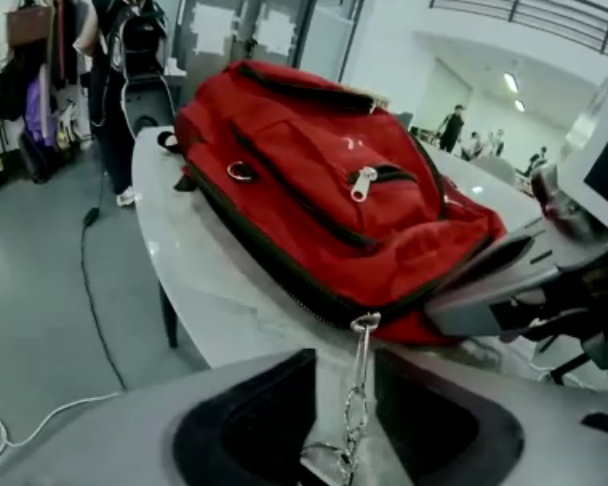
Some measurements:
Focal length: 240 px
Range to the spot at [253, 254] (cm)? Just the number. Answer: 19.3
Tell me how far into the scene the spot at [255, 213] sits, measured from the camera. (Unit: cm) Just the number. Answer: 21.2
How far from the camera would you say the spot at [520, 360] is (cm)? Just the number. Answer: 14.2
i need the depth for the spot at [215, 354]
(Unit: cm) Just the number. Answer: 13.3
If I'm looking through this camera, how far away is the spot at [340, 167] (cm)? Just the number. Answer: 21.6
Camera distance of the spot at [191, 208] (cm)? Just the number. Answer: 23.7
The spot at [344, 47] closer than 200 centimetres to the lens? Answer: No
how far between the spot at [344, 47] and the spot at [340, 167]
(Unit: cm) Just the number. Answer: 428.7
